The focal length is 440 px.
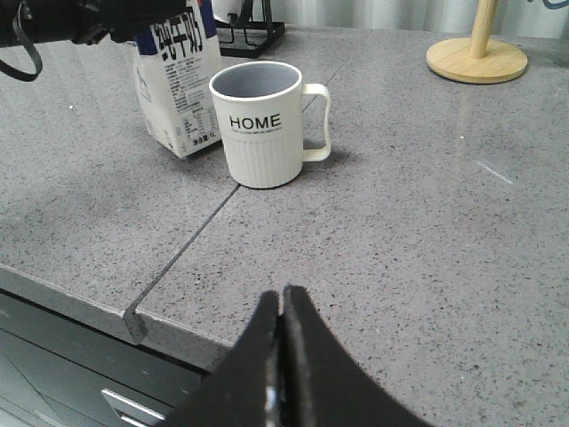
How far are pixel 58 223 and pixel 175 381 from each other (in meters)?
0.18

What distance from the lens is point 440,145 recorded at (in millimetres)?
457

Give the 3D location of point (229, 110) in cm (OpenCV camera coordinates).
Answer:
(-4.4, -7.9, 37.3)

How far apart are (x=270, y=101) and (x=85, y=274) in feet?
0.67

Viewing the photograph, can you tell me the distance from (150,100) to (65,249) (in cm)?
16.0

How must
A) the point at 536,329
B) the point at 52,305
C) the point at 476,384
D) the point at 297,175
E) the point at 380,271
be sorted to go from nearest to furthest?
the point at 476,384
the point at 536,329
the point at 380,271
the point at 52,305
the point at 297,175

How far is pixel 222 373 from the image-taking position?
0.08m

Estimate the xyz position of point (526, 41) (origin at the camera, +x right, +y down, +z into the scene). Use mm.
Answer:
(358, -237, 646)

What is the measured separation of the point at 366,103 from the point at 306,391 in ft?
1.66

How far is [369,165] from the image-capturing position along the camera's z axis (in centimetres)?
44.0

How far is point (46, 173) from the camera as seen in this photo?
1.560ft

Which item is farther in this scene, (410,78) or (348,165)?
(410,78)

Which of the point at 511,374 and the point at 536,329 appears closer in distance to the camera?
the point at 511,374

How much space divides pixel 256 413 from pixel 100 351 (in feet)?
1.35

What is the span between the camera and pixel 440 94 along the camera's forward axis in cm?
54.3

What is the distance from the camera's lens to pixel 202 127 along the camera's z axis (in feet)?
1.49

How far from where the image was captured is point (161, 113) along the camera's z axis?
1.405ft

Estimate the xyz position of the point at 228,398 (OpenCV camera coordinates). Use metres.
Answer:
(-0.008, 0.030, 0.068)

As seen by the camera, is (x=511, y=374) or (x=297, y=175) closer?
(x=511, y=374)

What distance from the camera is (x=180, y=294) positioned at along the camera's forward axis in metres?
0.33

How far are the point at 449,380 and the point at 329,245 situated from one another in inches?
5.24

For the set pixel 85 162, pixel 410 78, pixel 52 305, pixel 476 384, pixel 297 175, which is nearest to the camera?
pixel 476 384

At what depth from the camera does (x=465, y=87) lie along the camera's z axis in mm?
551
